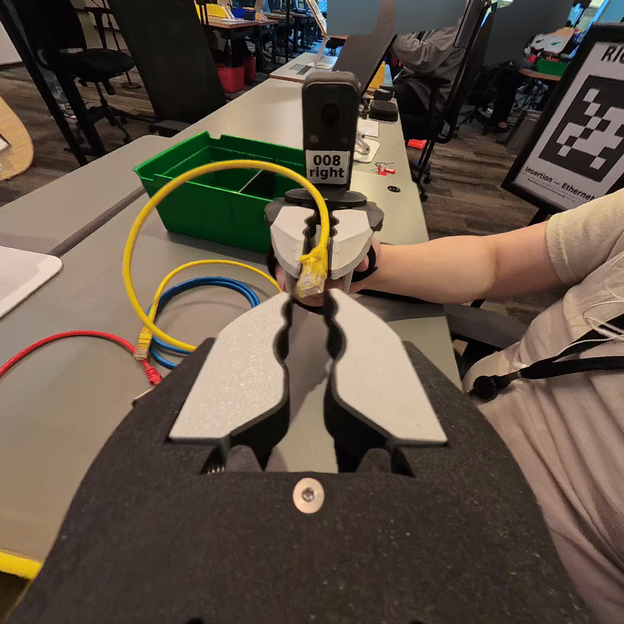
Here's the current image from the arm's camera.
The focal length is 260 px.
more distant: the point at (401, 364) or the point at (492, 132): The point at (492, 132)
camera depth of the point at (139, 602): 38 mm
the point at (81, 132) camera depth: 2358 mm
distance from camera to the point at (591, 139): 542 mm
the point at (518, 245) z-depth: 365 mm
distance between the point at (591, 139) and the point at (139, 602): 882 mm
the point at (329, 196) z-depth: 225 mm
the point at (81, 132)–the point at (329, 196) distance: 3348 mm
